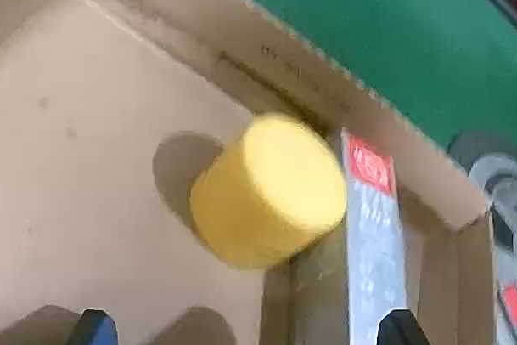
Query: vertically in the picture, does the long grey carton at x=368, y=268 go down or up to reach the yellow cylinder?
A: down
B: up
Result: B
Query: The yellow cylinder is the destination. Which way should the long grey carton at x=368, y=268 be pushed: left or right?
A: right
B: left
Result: B
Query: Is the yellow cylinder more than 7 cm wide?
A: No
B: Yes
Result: A
